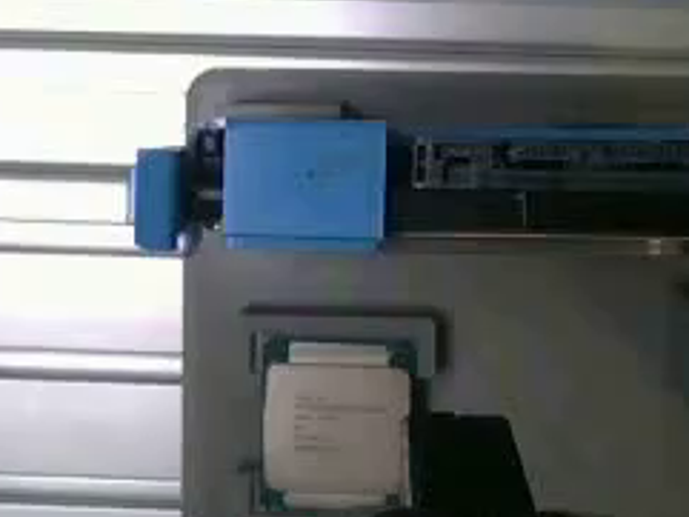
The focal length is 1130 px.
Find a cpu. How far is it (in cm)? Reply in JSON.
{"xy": [333, 429], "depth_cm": 32.3}
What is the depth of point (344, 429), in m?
0.323
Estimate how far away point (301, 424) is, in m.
0.323
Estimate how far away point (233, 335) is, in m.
0.335
